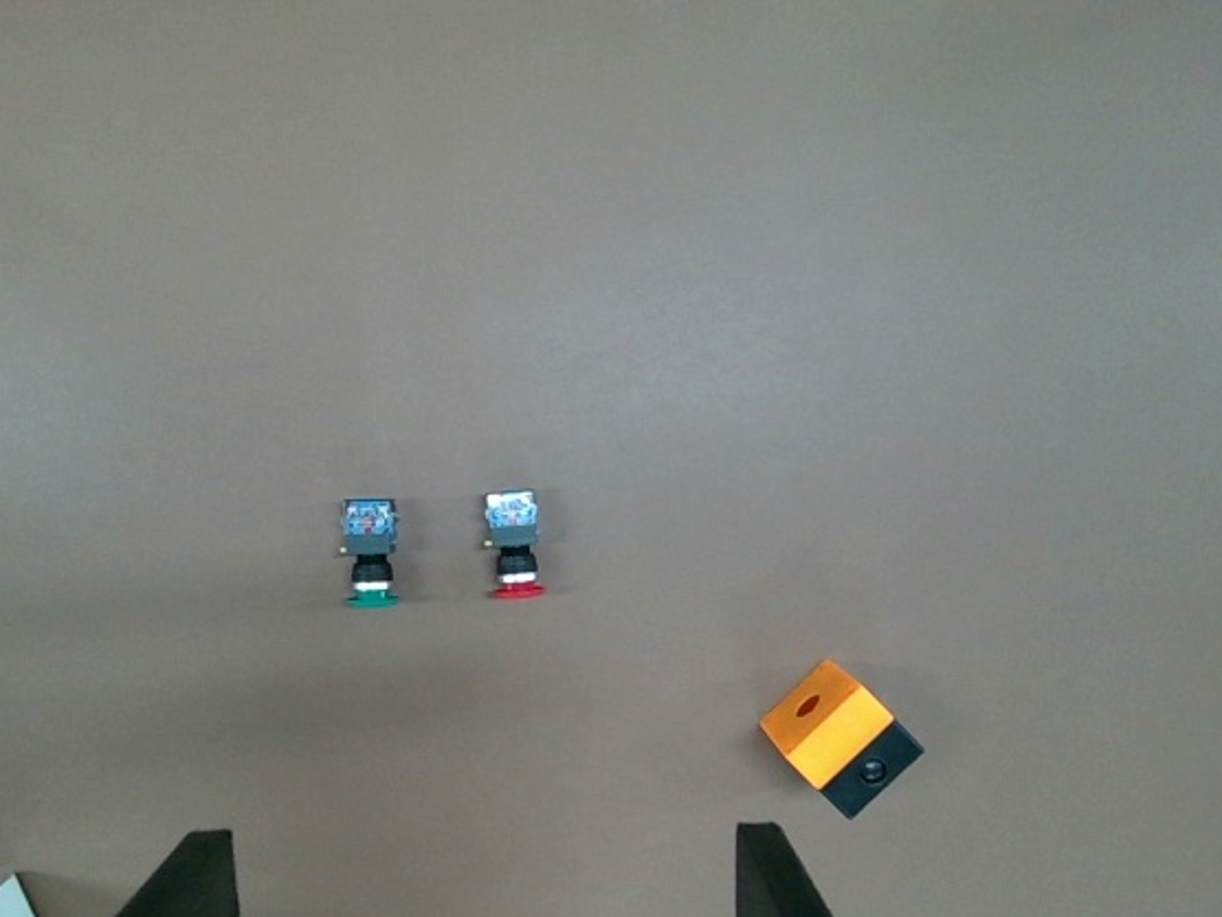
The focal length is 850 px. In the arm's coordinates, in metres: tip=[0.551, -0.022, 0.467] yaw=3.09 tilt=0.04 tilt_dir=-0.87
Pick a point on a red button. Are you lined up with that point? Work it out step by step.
Red button: pixel (513, 542)
Where the gripper would land: (540, 556)
Gap right in the picture ≈ -0.019 m
Gap up in the picture ≈ 0.013 m
Picture right, in the arm's axes = (cos(yaw), sin(yaw)) = (cos(3.09), sin(3.09)) = (-0.999, 0.052)
Picture up, in the arm's axes = (-sin(yaw), cos(yaw)) = (-0.052, -0.999)
Move = gap right × picture right + gap up × picture up = -0.019 × (-0.999, 0.052) + 0.013 × (-0.052, -0.999) = (0.018, -0.014) m
Goal = tip + move = (0.551, -0.022) + (0.018, -0.014) = (0.569, -0.036) m
Length of the move = √(0.018² + (-0.014)²) = 0.023 m
Lined up (within 0.02 m)? 0.023 ≥ 0.02, so no
